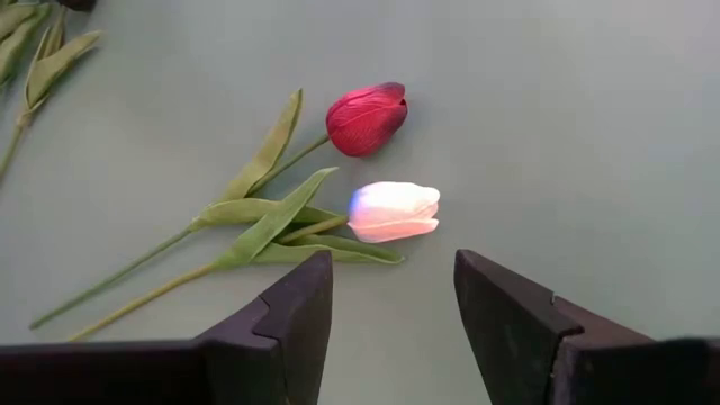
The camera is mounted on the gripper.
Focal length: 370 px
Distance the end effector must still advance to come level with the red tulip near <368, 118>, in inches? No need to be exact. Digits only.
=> 4
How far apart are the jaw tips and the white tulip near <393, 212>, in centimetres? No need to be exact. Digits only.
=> 7
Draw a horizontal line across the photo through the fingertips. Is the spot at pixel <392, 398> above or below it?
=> below
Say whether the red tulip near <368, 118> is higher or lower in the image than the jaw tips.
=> higher
